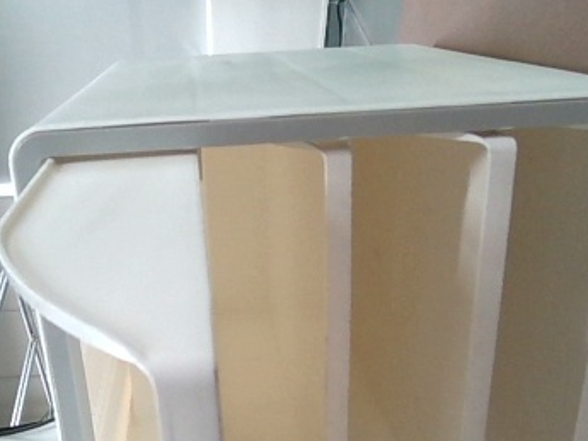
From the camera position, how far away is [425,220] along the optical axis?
381 mm

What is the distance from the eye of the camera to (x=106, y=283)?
157 mm

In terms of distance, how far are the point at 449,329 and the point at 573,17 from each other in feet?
0.64

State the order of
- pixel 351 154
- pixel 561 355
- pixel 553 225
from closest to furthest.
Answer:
1. pixel 351 154
2. pixel 553 225
3. pixel 561 355

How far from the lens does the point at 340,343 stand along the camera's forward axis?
321 mm

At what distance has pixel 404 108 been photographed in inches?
11.08

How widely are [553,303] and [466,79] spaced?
0.13 metres

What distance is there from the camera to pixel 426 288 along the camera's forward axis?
39.0 cm

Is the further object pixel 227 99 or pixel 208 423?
pixel 227 99

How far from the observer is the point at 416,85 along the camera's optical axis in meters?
0.34

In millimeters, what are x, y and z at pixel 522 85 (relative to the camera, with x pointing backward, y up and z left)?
(-326, 63, -106)

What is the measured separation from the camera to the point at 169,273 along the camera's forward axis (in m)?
0.16

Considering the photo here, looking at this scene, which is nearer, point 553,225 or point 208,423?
point 208,423

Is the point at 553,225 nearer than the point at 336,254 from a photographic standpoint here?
No

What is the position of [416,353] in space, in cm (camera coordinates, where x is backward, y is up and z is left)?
(-40.8, -8.1, -7.4)

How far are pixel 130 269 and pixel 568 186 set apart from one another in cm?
24.3

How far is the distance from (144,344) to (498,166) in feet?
0.67

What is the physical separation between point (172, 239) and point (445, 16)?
47.9 cm

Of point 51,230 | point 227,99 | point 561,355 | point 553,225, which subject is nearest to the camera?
point 51,230

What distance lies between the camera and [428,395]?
0.39 meters

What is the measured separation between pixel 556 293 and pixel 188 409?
28.6 cm

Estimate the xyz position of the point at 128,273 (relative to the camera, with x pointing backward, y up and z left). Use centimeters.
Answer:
(-16.4, -1.3, 4.2)

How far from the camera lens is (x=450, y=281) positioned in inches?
14.00
